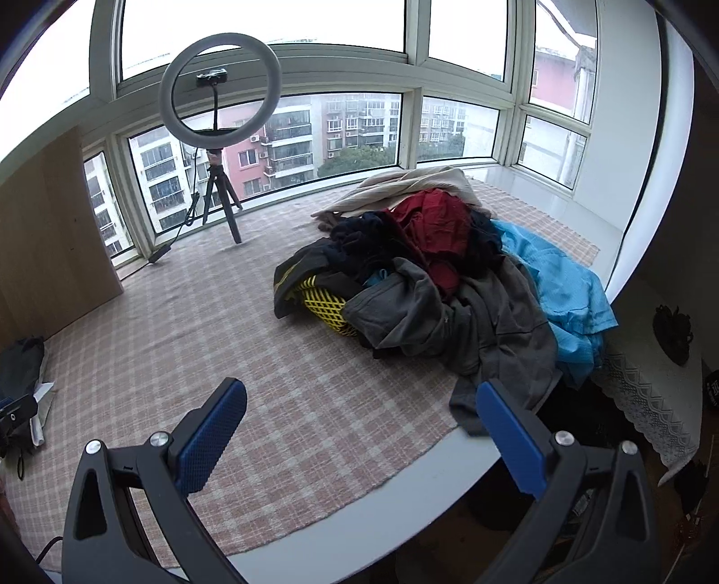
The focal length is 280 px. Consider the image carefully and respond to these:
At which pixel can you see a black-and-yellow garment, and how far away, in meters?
[323,306], 0.369 meters

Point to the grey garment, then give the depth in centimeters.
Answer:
(485, 333), 33.4 centimeters

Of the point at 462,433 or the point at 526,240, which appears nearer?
the point at 462,433

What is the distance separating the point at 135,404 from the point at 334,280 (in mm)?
345

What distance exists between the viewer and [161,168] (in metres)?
0.501

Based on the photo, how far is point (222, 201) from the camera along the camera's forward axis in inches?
20.75

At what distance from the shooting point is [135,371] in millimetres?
320

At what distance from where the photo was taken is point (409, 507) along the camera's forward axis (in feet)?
0.732

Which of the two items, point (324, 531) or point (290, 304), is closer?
point (324, 531)

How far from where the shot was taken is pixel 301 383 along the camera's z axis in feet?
1.091

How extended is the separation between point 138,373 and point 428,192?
0.573 meters

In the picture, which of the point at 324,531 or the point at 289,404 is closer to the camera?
the point at 324,531

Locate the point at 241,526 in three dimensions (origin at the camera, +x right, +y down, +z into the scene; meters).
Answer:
(-0.119, 0.228, 0.194)

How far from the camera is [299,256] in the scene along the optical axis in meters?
0.443

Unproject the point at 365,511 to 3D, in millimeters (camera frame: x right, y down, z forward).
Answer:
(7, 211, 222)

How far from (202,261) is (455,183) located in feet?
1.966

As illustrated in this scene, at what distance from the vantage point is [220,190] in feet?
1.693

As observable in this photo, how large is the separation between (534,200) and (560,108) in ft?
2.110

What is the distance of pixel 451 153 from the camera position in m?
1.057
